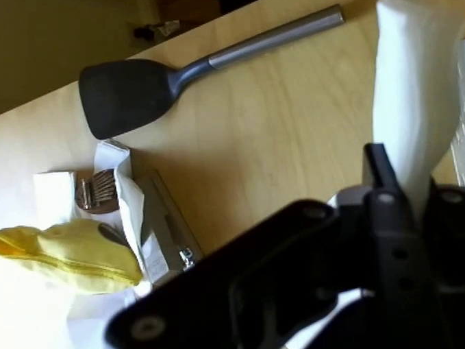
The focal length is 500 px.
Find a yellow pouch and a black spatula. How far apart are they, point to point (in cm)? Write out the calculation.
Yellow pouch: at (78, 253), depth: about 60.3 cm
Black spatula: at (130, 88), depth: about 59.7 cm
Difference across the image: about 20.7 cm
Depth difference = 60.3 - 59.7 = 0.6 cm
Total distance = sqrt(difference across the image^2 + depth difference^2) = sqrt(20.7^2 + 0.6^2) = 20.7 cm
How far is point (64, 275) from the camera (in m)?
0.611
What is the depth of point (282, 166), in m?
0.556
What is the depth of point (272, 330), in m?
0.108
